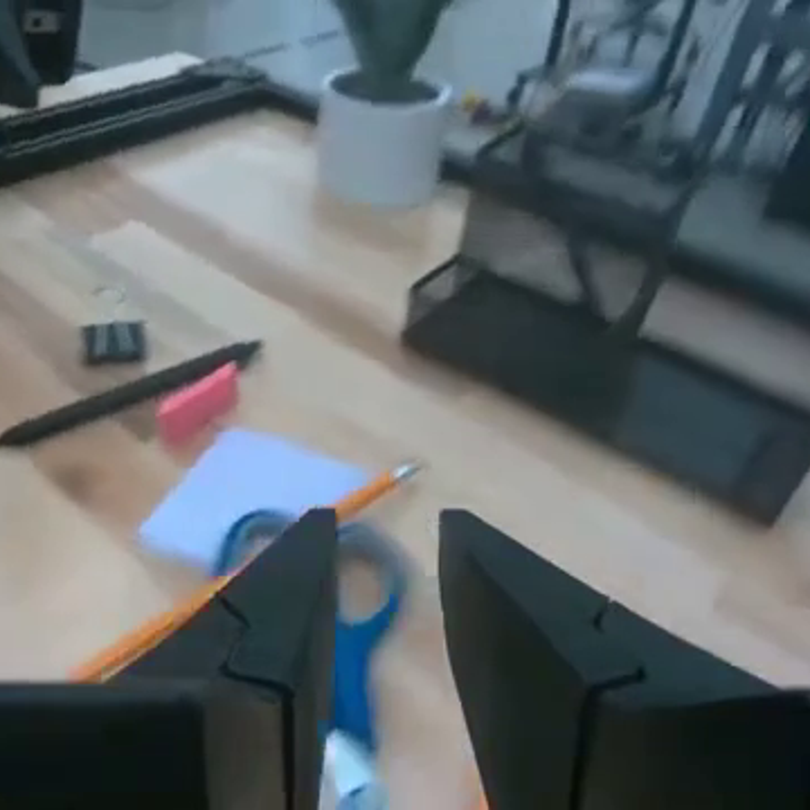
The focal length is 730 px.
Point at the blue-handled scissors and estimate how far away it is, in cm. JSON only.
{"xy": [385, 550], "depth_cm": 30.0}
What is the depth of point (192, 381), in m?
0.384
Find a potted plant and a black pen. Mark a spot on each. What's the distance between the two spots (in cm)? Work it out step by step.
Potted plant: pixel (385, 109), depth ~ 49.8 cm
Black pen: pixel (165, 381), depth ~ 37.6 cm
Gap across the image ~ 22.8 cm
Depth gap = 49.8 - 37.6 = 12.2 cm
Straight-line distance = sqrt(gap across the image**2 + depth gap**2) = sqrt(22.8**2 + 12.2**2) = 25.9 cm
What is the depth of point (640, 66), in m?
2.973
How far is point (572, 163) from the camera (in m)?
0.402
